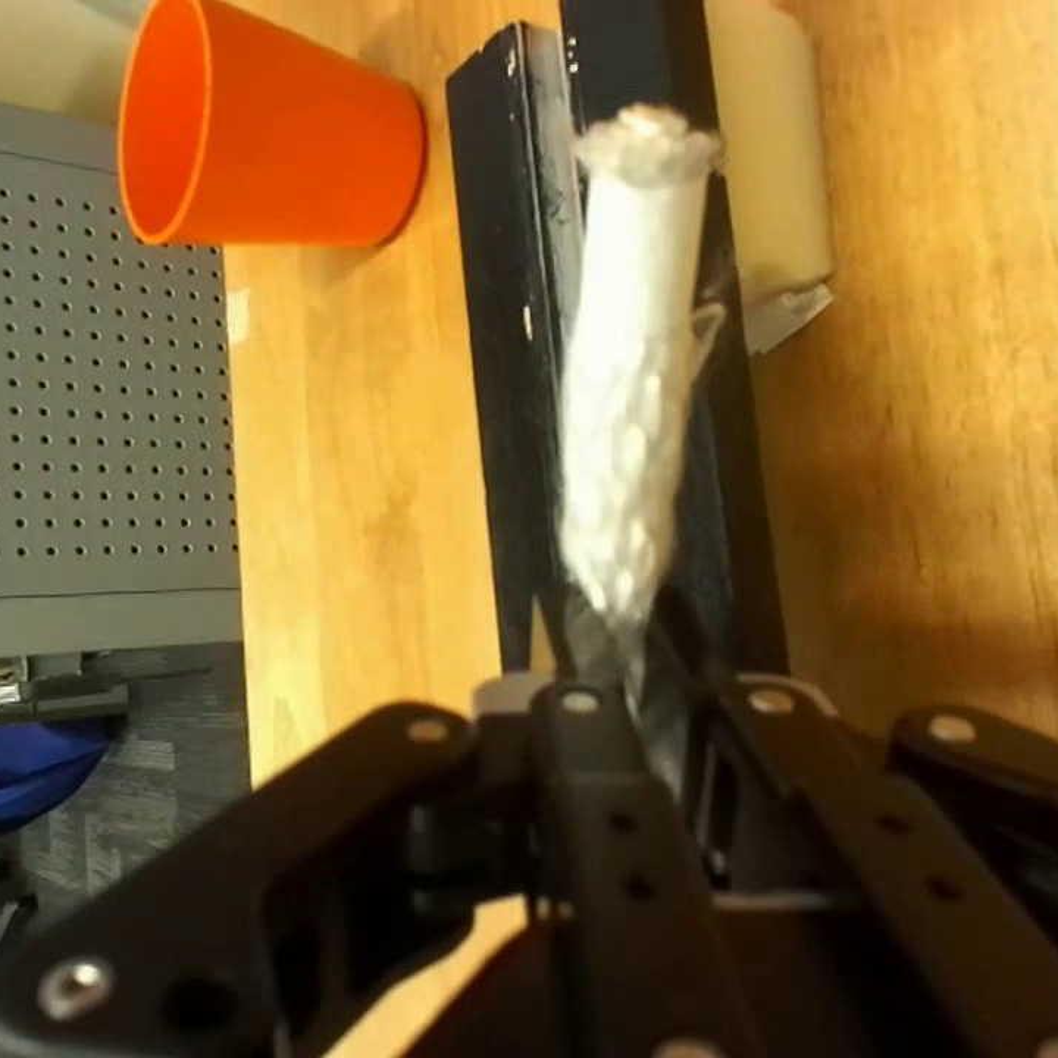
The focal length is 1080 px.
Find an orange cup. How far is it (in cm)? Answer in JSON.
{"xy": [274, 141], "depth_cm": 32.4}
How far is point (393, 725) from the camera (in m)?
0.119
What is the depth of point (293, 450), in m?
0.448
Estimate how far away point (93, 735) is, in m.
2.747
